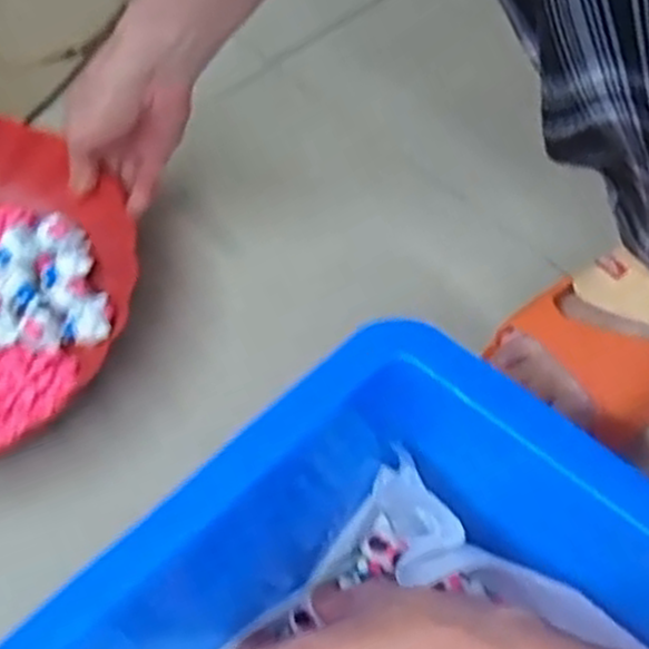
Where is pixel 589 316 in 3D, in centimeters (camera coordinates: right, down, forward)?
(14.3, -0.3, 47.6)

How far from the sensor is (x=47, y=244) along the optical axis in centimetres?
54.5

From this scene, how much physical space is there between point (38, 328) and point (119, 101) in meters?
0.139

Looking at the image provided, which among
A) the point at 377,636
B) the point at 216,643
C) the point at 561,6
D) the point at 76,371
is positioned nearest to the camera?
the point at 561,6

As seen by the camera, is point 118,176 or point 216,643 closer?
point 216,643

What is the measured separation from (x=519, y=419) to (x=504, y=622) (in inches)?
3.01

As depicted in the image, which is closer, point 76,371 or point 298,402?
point 298,402

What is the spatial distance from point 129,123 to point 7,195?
0.389 ft

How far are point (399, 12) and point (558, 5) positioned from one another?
1.761 ft

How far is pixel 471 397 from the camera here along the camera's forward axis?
33.2 centimetres

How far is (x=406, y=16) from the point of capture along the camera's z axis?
716 mm

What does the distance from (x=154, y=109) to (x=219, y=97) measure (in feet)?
0.575

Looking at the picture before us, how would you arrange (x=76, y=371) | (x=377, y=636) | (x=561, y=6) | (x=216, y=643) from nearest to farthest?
(x=561, y=6) → (x=377, y=636) → (x=216, y=643) → (x=76, y=371)

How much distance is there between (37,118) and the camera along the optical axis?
2.176 ft

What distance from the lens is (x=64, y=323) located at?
1.708ft

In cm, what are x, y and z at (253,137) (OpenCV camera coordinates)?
(-5.5, -13.9, 67.0)

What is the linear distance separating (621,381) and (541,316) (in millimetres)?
59

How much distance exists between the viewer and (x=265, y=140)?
0.670 meters

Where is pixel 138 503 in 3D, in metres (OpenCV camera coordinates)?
(-0.137, 0.132, 0.618)

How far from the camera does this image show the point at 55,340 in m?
0.512

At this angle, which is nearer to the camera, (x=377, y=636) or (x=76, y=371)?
(x=377, y=636)

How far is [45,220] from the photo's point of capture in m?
0.545

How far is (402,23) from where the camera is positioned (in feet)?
2.340
